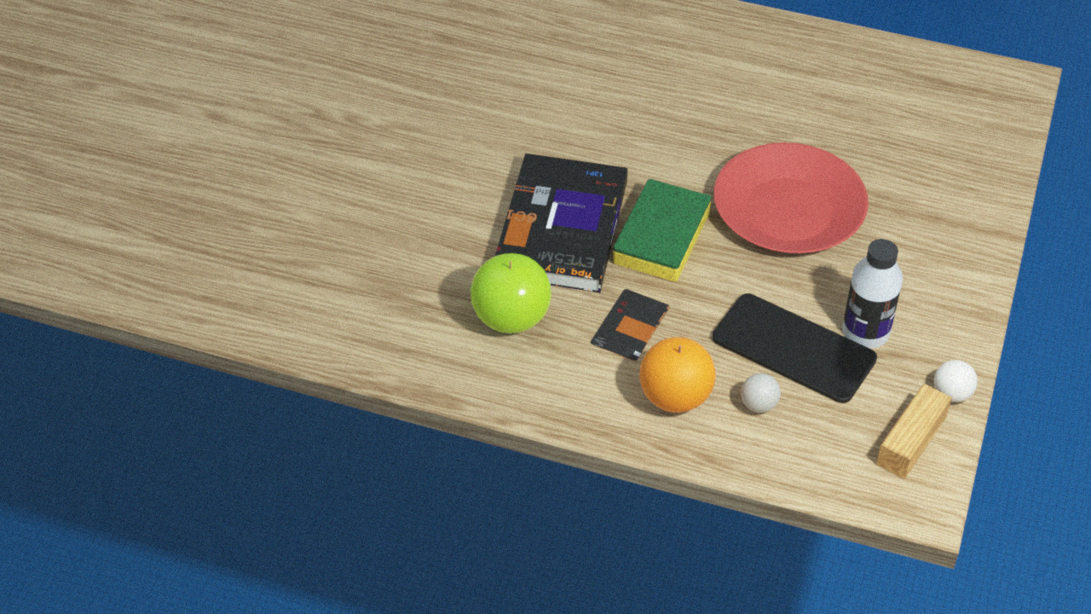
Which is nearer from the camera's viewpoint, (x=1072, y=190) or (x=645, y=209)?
(x=645, y=209)

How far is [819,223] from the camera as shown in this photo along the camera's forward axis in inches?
78.43

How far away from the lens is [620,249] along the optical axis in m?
1.936

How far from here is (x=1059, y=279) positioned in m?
2.795

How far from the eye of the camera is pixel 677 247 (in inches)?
76.27

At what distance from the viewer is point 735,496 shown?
5.792ft

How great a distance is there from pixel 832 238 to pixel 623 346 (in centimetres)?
27.1

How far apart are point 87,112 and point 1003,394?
137.1 cm

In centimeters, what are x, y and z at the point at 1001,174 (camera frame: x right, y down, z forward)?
(51.9, -15.1, 204.9)

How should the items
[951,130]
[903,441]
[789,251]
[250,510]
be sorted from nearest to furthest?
[903,441] → [789,251] → [951,130] → [250,510]

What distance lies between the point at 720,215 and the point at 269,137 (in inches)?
20.96

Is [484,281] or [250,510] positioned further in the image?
[250,510]

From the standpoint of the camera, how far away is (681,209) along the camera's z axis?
1.975 metres

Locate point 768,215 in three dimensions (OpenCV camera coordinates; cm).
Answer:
(24.8, -10.2, 200.1)

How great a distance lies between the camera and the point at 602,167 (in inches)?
79.73

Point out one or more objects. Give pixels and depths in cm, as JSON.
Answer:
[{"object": "ball", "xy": [760, 392], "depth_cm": 179.7}, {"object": "sponge", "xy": [661, 229], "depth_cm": 195.5}]

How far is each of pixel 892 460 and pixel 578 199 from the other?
467 millimetres

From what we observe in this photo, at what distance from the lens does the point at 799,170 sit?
6.692ft
